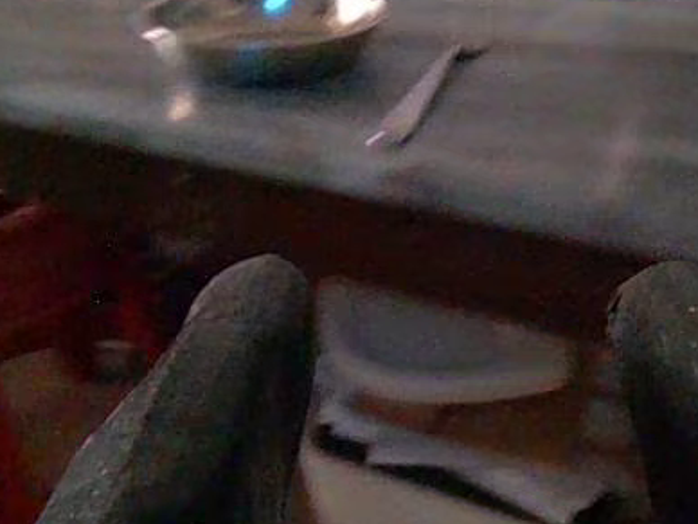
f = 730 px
[request] What's the camera's distance to the point at [191, 424] in m? Tell me briefly.
[reply] The depth is 0.065 m.
[request] How far from the camera would you say the point at [202, 0] is in m? Tell me briefly.
[reply] Looks like 0.441 m.
[request] the point at [662, 188] or the point at [304, 105] nearer to camera
Tell me briefly.
[reply] The point at [662, 188] is the nearer one.
[request] Judging from the image, how far is the point at [304, 105] from the point at [191, 424] in m? Tell me briefly.
[reply] Looks like 0.313 m.
